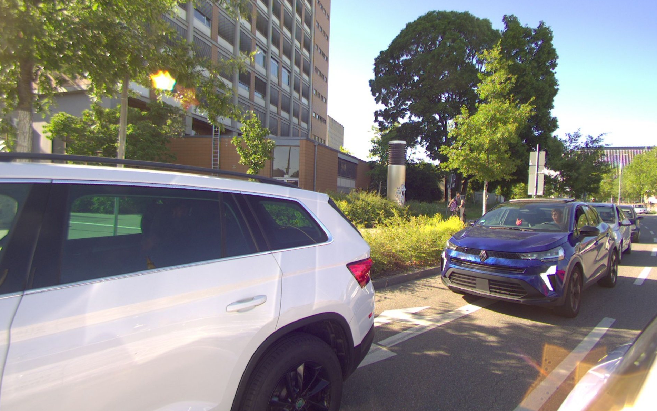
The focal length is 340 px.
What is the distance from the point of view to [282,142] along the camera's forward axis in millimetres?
23184

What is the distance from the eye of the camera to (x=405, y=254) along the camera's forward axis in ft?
22.9

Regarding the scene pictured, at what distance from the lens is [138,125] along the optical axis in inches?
765

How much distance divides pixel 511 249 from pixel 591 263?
175cm

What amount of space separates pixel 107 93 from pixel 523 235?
555cm

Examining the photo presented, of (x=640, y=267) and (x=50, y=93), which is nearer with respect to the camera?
(x=50, y=93)

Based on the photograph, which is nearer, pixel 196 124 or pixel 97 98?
pixel 97 98

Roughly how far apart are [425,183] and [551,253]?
38696mm

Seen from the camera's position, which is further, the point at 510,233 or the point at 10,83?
the point at 510,233

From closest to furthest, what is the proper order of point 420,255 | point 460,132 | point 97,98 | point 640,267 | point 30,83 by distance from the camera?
point 30,83 → point 97,98 → point 420,255 → point 640,267 → point 460,132

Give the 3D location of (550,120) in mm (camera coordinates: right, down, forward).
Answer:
(18575, -6869, 28823)

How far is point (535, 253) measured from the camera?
14.7 ft

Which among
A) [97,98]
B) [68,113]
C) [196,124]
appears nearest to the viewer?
[97,98]

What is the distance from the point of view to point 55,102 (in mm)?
4530

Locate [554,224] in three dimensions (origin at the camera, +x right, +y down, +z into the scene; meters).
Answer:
(3.99, 0.32, 6.09)

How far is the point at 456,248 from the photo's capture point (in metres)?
5.18

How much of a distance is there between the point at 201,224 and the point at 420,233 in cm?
736

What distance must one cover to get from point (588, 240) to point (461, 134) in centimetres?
700

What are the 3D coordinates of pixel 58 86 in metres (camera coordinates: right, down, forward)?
(-3.11, -1.31, 3.88)

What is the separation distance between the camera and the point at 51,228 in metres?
1.33

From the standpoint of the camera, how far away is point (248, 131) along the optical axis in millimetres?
17147

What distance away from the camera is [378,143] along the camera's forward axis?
74.7 feet

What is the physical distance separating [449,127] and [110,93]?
9.88m
